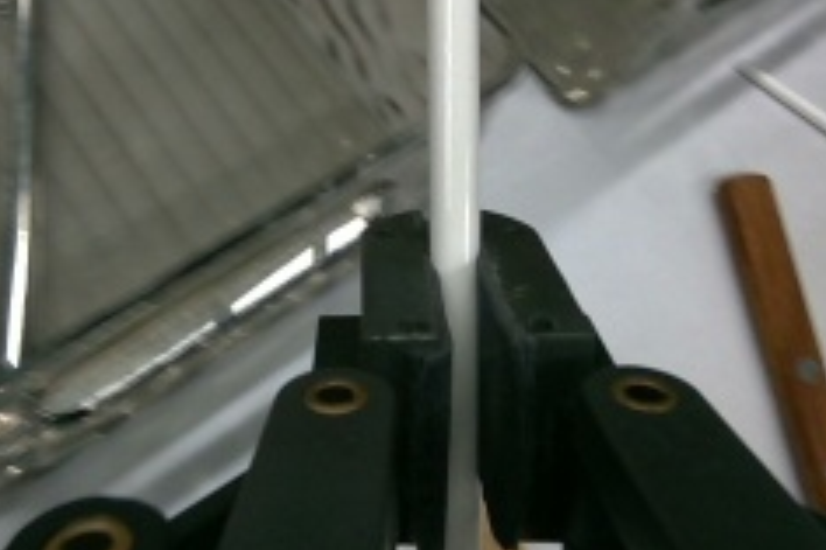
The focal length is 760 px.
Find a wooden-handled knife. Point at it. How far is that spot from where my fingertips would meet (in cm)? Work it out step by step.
Where the fingertips would meet: at (445, 272), depth ≈ 11.4 cm
Wooden-handled knife: at (743, 194), depth ≈ 22.8 cm
Ahead = object depth - fingertip depth = 22.8 - 11.4 = 11.4 cm
Right of the fingertips ≈ 9.9 cm
Down from the fingertips ≈ -1.6 cm
Distance = √(ahead² + right² + down²) = √(11.4² + 9.9² + (-1.6)²) = 15.2 cm
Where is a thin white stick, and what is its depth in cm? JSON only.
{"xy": [460, 54], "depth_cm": 9.2}
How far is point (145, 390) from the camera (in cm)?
17.7
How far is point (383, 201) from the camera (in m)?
0.17
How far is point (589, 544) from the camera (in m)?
0.07
